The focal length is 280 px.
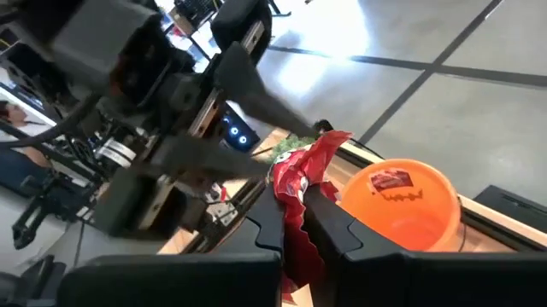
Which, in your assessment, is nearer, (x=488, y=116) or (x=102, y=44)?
(x=102, y=44)

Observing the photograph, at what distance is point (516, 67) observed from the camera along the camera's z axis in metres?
1.498

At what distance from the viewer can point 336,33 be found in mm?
3000

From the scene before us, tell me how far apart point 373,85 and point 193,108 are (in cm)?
213.7

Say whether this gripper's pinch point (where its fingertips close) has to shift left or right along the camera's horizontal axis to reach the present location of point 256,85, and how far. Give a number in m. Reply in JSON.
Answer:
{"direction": "left", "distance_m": 0.020}

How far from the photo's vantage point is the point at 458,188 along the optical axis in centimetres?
127.9

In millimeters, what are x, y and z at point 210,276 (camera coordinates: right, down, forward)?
(-7, 15, 34)

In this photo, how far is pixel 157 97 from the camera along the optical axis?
180 millimetres

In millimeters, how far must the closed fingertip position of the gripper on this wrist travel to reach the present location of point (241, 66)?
104

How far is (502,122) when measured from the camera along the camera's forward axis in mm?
1351

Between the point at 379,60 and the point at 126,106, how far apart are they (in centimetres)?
239.4

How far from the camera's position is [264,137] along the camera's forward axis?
8.119ft

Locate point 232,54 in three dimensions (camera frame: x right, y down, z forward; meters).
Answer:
(-0.025, -0.061, 0.174)

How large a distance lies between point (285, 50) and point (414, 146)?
241.8cm

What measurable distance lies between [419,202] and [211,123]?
0.399 meters

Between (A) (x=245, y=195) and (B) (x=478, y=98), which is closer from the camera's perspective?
(A) (x=245, y=195)

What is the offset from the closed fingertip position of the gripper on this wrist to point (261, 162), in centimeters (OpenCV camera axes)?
(-1.6, -1.2, 5.7)

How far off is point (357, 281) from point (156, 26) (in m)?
0.162

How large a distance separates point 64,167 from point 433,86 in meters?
2.331

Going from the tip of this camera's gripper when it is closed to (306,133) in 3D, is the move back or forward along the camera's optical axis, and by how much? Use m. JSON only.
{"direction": "forward", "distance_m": 0.059}

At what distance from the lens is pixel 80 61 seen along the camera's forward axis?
14.8 centimetres

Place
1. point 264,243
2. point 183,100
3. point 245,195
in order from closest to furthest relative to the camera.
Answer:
point 264,243 → point 183,100 → point 245,195

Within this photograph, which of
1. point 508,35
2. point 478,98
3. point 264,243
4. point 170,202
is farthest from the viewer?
point 508,35

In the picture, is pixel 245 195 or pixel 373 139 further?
pixel 373 139

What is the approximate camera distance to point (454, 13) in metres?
2.073

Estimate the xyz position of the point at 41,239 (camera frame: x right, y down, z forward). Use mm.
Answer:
(-2516, 960, 2996)

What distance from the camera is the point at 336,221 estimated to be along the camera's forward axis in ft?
0.243
